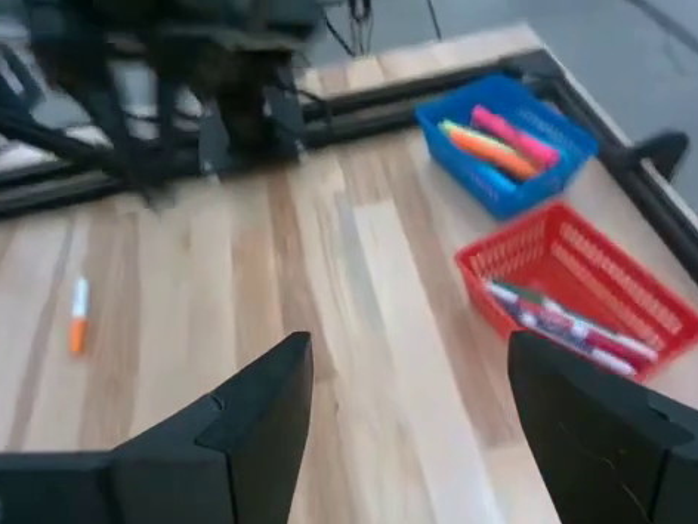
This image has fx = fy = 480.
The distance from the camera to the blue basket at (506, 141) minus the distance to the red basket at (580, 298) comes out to 10 centimetres.
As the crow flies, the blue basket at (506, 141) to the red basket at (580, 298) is 19 centimetres.
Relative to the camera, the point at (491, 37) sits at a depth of 67 centimetres.
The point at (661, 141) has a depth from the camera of 46 centimetres.
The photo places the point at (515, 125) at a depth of 51 centimetres.
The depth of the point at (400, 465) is 35 centimetres.
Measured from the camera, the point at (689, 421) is 6 centimetres away.
